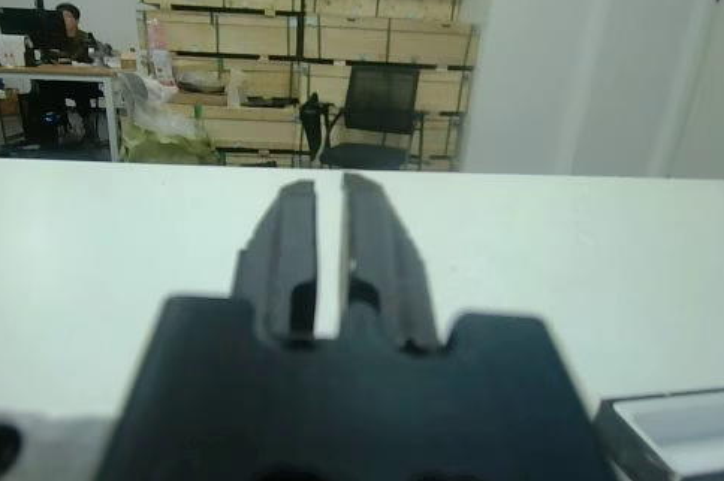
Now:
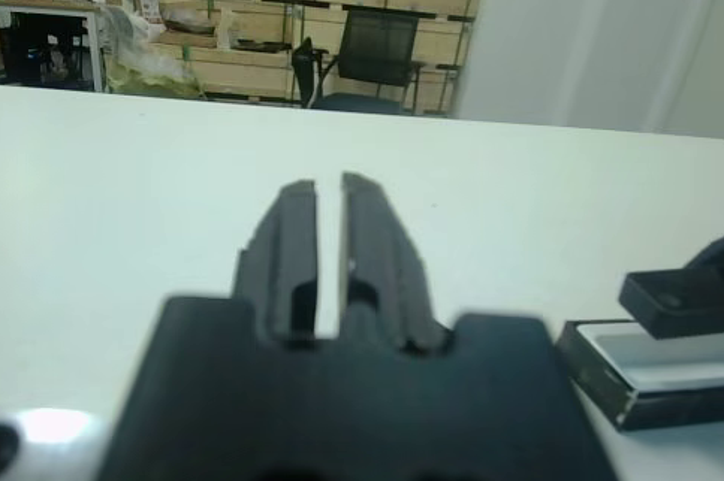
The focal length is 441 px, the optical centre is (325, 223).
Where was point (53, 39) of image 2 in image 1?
[70, 102]
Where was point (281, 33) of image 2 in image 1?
[289, 89]
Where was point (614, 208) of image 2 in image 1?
[633, 263]
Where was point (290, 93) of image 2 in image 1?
[299, 145]
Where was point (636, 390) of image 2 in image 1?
[678, 474]
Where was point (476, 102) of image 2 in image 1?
[480, 151]
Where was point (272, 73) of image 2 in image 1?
[281, 127]
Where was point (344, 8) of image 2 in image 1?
[348, 63]
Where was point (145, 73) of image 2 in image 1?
[159, 133]
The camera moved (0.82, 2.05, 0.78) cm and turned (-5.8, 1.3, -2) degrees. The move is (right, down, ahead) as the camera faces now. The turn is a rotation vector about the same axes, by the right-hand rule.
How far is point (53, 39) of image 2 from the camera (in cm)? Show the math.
Match in image 1: (70, 102)
Lens distortion: small
Corrected for the turn = (70, 102) rotated by (5.8, -1.3, 2) degrees = (53, 41)
Shift in y = 41 - 39 = 2 px, too small to triangulate
Estimated depth ≈ 323.8 cm
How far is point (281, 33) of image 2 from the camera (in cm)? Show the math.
Match in image 1: (289, 89)
Lens distortion: small
Corrected for the turn = (289, 89) rotated by (5.8, -1.3, 2) degrees = (283, 37)
Shift in y = 37 - 33 = 4 px, too small to triangulate
Estimated depth ≈ 289.5 cm
